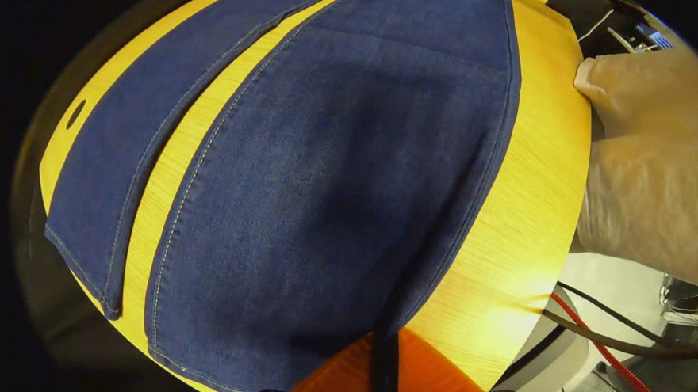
<question>What's the z-distance of the spot at pixel x=467, y=344 from the camera (meters)? No need to be exact.</question>
<answer>0.12 meters</answer>
<question>What's the z-distance of the spot at pixel x=293, y=51 from the camera (meters)? No need to be exact.</question>
<answer>0.17 meters</answer>
<question>What's the z-distance of the spot at pixel x=334, y=321 from the camera (meters)? No need to be exact.</question>
<answer>0.12 meters</answer>
<question>What's the z-distance of the spot at pixel x=224, y=136 from the camera (meters)? No need to be exact.</question>
<answer>0.15 meters</answer>
<question>What's the z-distance of the spot at pixel x=301, y=305 from the camera (meters)? No need to be exact.</question>
<answer>0.13 meters</answer>
<question>What's the z-distance of the spot at pixel x=196, y=251 from the camera (meters)? No need to be exact.</question>
<answer>0.13 meters</answer>
<question>How far would I have to move to get from the spot at pixel x=293, y=51 to the spot at pixel x=467, y=344 in a straight line (meters)? No need to be exact.</question>
<answer>0.27 meters</answer>
<question>What distance separates the spot at pixel x=239, y=279 from the camera (meters)? No need to be exact.</question>
<answer>0.13 meters</answer>
